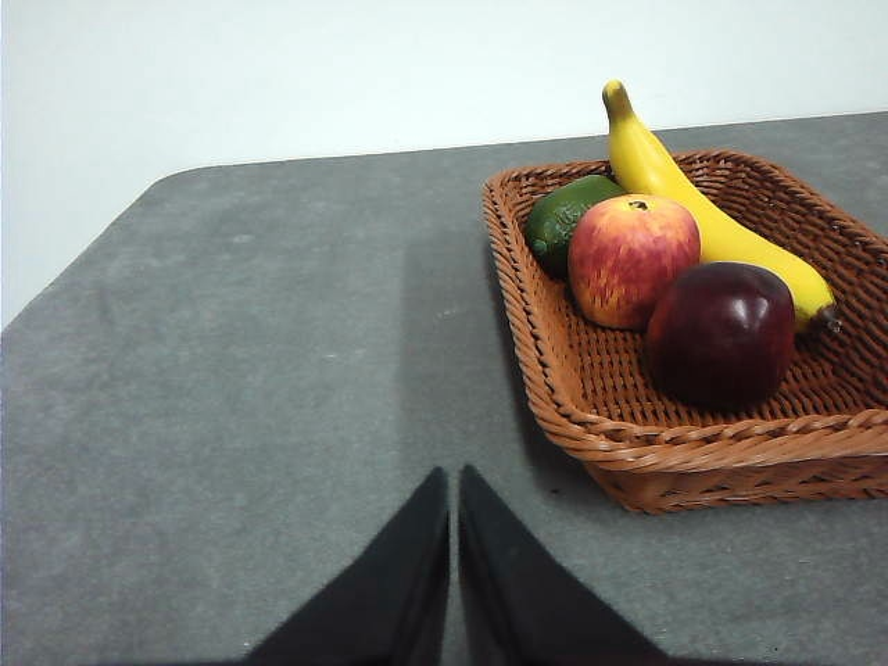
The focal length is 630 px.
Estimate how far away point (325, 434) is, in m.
0.31
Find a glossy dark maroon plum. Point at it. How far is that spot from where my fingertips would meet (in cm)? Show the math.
Where the fingertips would meet: pixel (459, 485), depth ≈ 12.3 cm
Glossy dark maroon plum: pixel (722, 332), depth ≈ 26.4 cm
Ahead = object depth − fingertip depth = 26.4 − 12.3 = 14.1 cm
Right of the fingertips ≈ 11.1 cm
Down from the fingertips ≈ -3.0 cm
Total distance = √(ahead² + right² + down²) = √(14.1² + 11.1² + (-3.0)²) = 18.2 cm
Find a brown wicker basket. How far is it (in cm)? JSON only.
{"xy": [611, 403], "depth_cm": 30.3}
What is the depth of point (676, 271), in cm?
32.1
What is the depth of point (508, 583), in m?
0.08
